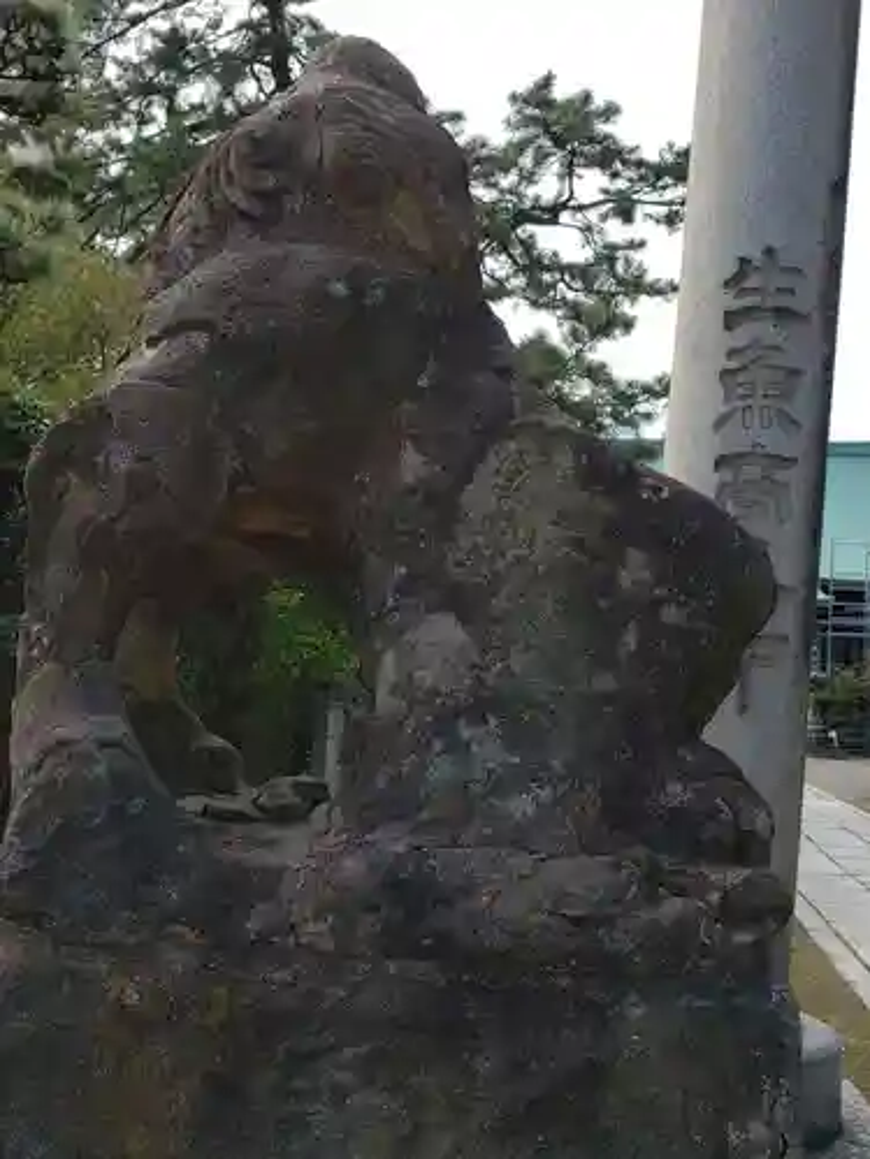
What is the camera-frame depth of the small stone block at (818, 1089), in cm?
357.3
